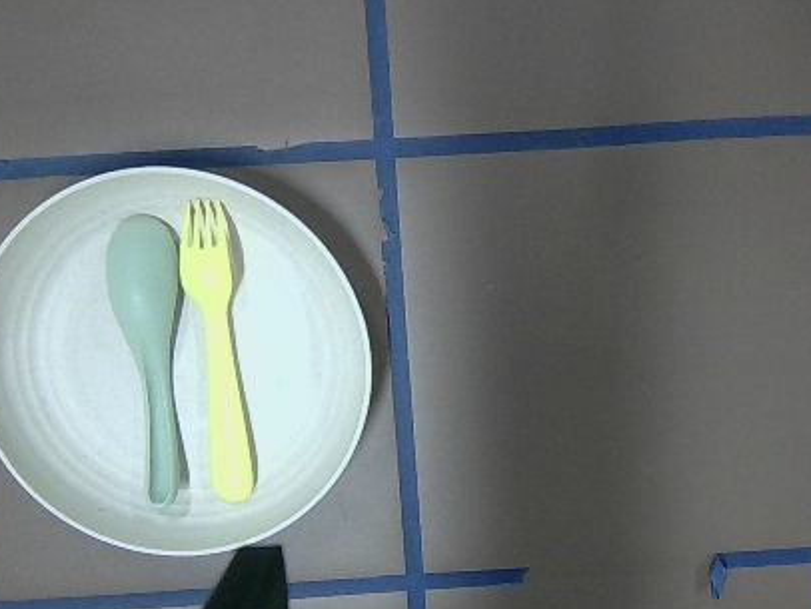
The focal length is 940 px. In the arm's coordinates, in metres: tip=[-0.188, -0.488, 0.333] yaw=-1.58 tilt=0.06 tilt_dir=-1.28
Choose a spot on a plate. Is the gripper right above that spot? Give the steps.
Plate: pixel (304, 362)
Where the gripper would land: (498, 296)
Offset right in the picture ≈ -0.101 m
Offset up in the picture ≈ -0.033 m
Picture right, in the arm's axes = (cos(yaw), sin(yaw)) = (cos(-1.58), sin(-1.58)) = (-0.009, -1.000)
Picture up, in the arm's axes = (-sin(yaw), cos(yaw)) = (1.000, -0.009)
Move = offset right × picture right + offset up × picture up = -0.101 × (-0.009, -1.000) + (-0.033) × (1.000, -0.009) = (-0.032, 0.101) m
New position = tip + move = (-0.188, -0.488) + (-0.032, 0.101) = (-0.220, -0.387) m
Length of the move = √((-0.032)² + 0.101²) = 0.106 m
Lined up (within 0.02 m)? 0.106 ≥ 0.02, so no
